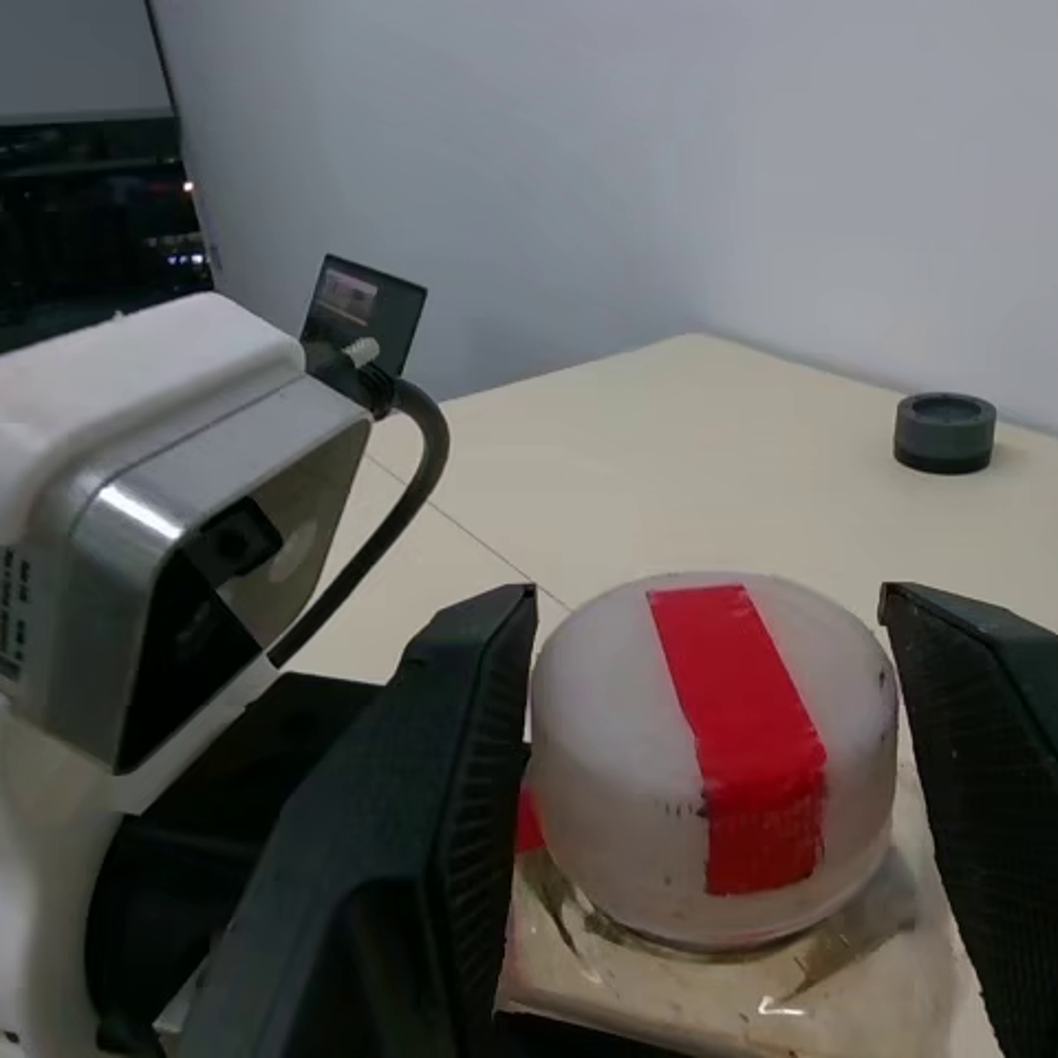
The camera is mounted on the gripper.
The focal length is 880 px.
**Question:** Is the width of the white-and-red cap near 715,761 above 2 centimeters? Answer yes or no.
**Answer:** yes

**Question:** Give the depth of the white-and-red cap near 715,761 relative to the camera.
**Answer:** 7.8 centimeters

